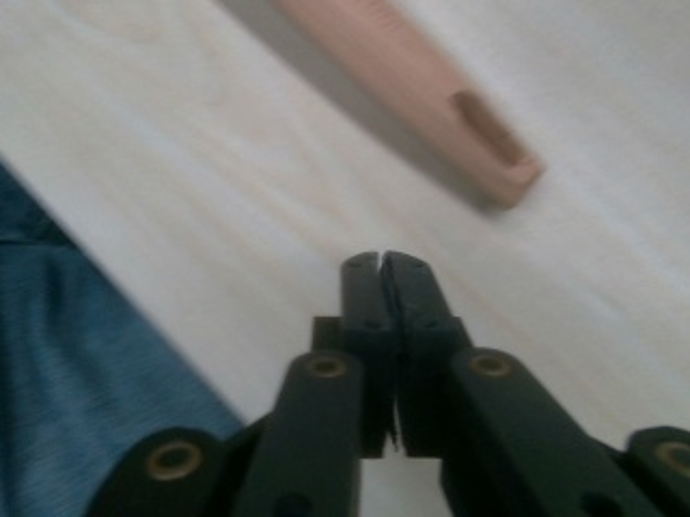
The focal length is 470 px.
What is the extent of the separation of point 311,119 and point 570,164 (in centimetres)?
7.5

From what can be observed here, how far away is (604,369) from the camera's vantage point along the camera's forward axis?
13.0 cm

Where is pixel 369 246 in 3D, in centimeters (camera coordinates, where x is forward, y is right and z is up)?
(13.7, 0.7, 0.3)

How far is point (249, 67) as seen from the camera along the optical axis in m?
0.142

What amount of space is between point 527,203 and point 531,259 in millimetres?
16

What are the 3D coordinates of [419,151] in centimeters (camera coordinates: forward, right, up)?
(13.6, 2.1, 3.1)

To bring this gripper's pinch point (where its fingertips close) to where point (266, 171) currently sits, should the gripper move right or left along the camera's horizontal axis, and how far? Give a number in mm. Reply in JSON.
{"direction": "left", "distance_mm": 31}

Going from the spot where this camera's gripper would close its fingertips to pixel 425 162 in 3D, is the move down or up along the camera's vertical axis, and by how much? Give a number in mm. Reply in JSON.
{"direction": "up", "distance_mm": 34}

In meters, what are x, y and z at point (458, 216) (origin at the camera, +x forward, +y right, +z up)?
(0.134, 0.032, 0.012)

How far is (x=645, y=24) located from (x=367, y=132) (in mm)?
80

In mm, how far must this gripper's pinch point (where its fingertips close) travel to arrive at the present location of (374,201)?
34

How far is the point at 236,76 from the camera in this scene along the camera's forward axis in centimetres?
14.3

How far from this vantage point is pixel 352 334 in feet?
0.248

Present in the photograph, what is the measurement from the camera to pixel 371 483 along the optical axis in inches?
4.96

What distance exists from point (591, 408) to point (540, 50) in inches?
3.97

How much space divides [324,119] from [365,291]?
0.235 feet

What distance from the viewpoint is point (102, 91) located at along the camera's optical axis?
0.483 ft

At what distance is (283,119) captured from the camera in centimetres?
14.1

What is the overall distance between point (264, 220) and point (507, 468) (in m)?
0.105

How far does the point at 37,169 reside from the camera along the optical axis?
15.0cm

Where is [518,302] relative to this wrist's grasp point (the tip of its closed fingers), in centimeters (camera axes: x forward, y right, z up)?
(2.0, 4.2, -0.6)

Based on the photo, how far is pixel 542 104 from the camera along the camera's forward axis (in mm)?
131
